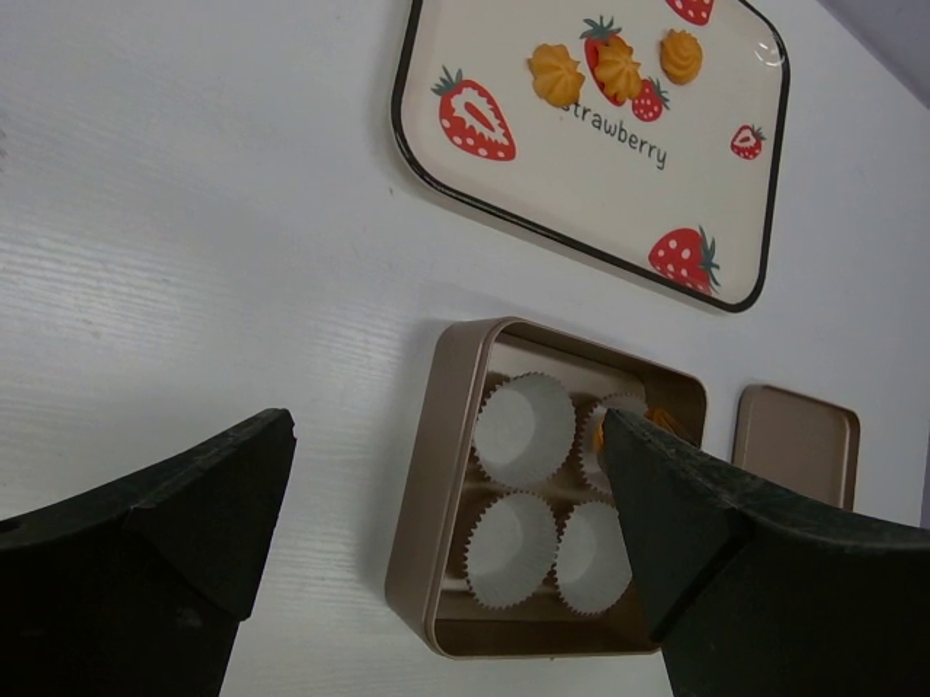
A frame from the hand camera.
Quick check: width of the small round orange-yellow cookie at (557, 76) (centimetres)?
3.1cm
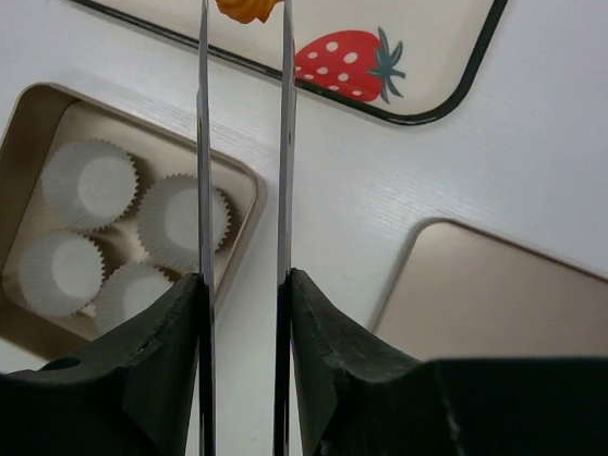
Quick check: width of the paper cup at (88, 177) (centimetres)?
7.1cm
